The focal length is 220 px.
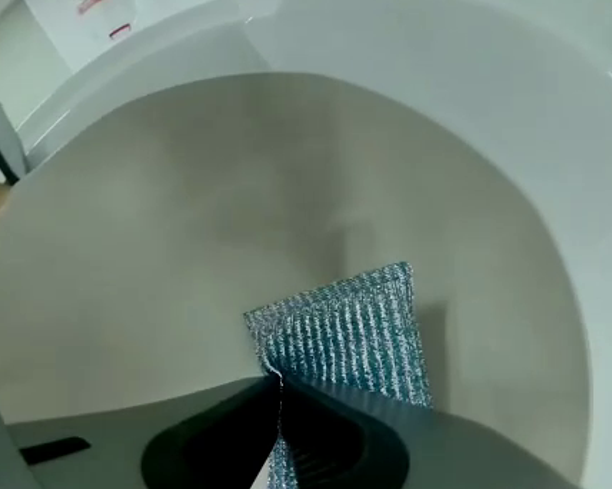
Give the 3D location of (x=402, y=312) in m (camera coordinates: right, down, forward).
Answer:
(0.051, 0.034, 0.105)

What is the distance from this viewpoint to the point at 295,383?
3.55 inches

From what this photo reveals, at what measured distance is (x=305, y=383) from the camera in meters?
0.090

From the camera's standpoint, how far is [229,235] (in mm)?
138

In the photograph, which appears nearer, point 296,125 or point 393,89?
point 393,89

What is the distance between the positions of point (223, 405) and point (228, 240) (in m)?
0.099

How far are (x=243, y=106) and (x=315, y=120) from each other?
4.3 cm

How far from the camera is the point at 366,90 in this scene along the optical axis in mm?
101

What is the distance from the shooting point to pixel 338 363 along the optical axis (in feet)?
0.338

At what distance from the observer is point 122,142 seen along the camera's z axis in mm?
109

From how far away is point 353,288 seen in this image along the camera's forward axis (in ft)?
0.377

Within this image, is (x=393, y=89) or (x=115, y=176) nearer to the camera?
(x=393, y=89)

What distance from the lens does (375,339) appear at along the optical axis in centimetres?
10.3

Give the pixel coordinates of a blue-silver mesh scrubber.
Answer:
(345, 332)

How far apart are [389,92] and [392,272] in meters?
0.091

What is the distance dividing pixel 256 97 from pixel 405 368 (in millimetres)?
167

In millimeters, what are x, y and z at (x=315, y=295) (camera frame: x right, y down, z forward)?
(5, 28, 120)
